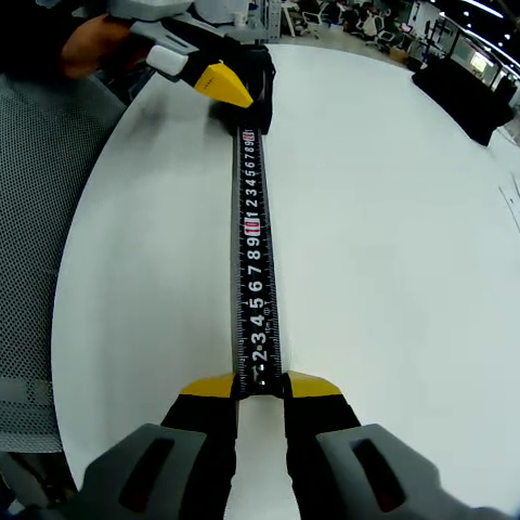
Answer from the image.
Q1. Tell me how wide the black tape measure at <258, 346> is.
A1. 2.4 cm.

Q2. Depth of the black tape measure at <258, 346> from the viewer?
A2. 11.8 cm.

